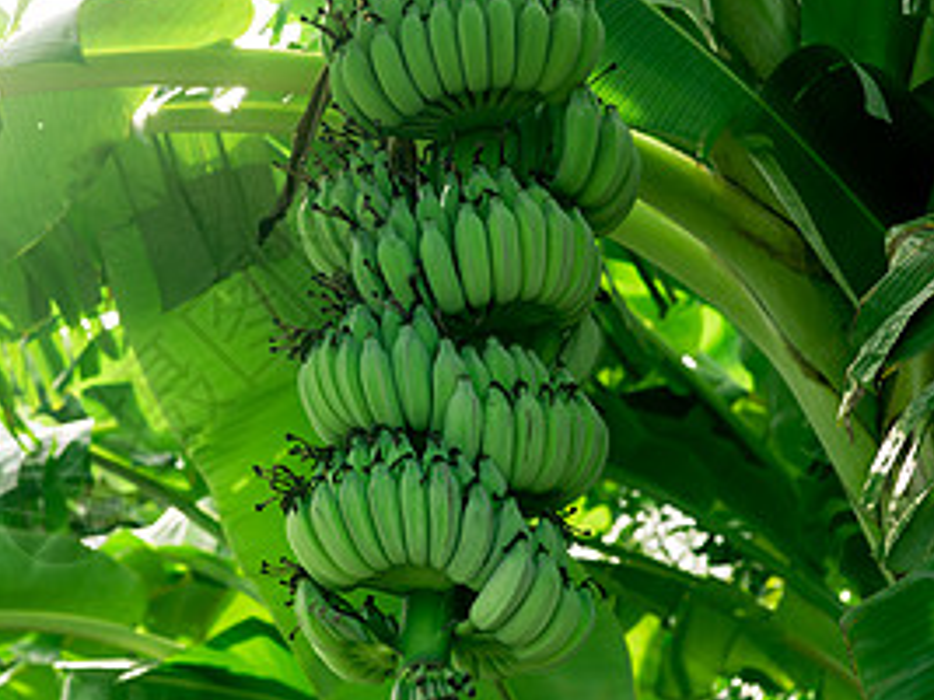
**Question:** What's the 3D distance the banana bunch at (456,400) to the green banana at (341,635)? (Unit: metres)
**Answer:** 0.26 m

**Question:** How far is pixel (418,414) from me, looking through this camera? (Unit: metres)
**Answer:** 2.60 m

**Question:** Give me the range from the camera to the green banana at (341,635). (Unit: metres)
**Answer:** 2.64 m

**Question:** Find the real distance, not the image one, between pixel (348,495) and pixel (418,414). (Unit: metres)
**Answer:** 0.11 m

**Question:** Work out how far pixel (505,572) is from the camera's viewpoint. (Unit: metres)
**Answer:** 2.52 m

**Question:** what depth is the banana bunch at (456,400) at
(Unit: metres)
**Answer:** 2.57 m

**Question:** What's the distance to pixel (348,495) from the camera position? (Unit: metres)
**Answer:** 2.55 m

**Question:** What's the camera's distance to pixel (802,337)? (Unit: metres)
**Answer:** 3.57 m

